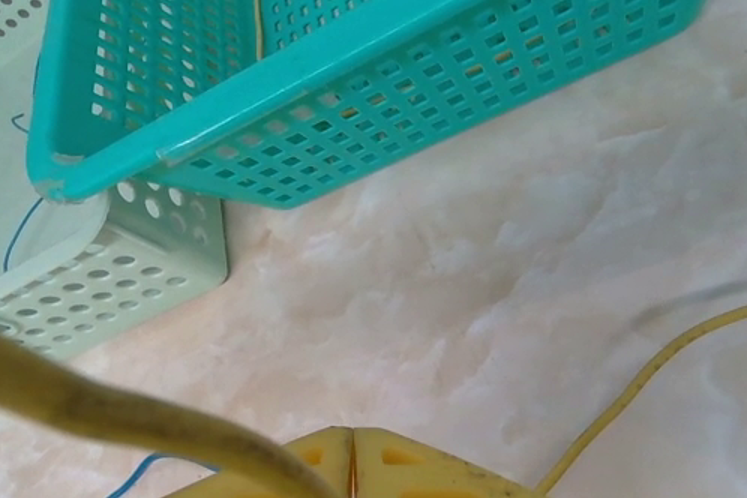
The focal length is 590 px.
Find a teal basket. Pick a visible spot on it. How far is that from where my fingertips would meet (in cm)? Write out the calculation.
Where the fingertips would meet: pixel (355, 457), depth ~ 9.3 cm
Teal basket: pixel (366, 123), depth ~ 21.1 cm
Ahead = object depth - fingertip depth = 21.1 - 9.3 = 11.8 cm
Right of the fingertips ~ 0.5 cm
Down from the fingertips ~ -7.5 cm
Total distance = sqrt(ahead**2 + right**2 + down**2) = sqrt(11.8**2 + 0.5**2 + (-7.5)**2) = 14.0 cm
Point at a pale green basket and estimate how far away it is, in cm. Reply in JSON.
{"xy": [113, 290], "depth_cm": 25.3}
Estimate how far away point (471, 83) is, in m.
0.201
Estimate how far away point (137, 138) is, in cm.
17.3
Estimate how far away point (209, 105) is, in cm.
16.3
